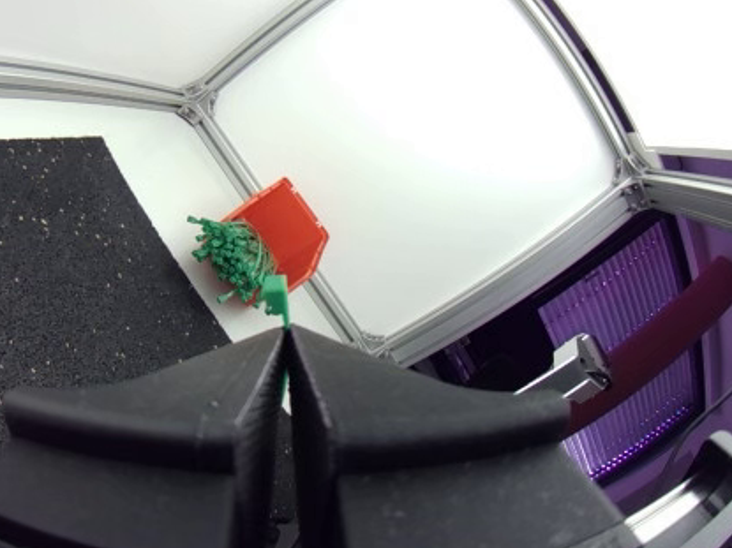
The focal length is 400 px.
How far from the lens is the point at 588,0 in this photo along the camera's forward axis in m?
0.525

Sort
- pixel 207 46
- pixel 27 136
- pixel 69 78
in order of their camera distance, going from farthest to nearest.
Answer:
pixel 207 46 > pixel 69 78 > pixel 27 136

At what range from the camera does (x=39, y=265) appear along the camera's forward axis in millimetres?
277

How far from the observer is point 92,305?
321mm

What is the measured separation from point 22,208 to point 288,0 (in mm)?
659

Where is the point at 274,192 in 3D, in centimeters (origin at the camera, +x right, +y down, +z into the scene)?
(-16.2, -14.4, 68.7)

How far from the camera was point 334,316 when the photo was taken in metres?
0.881

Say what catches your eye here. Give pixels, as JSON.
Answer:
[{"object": "green stub", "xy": [274, 300]}]

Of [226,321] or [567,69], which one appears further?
[567,69]

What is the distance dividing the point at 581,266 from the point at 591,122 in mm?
1863

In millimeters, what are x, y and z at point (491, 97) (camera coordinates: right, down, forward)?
(269, -344, 732)

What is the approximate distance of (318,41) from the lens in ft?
2.374

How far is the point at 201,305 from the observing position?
485 mm

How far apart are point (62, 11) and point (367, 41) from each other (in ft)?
1.911

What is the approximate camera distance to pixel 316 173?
81.0 centimetres

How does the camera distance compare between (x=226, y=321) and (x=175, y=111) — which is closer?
(x=226, y=321)

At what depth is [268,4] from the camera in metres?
0.632

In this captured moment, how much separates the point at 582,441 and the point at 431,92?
10.394 ft
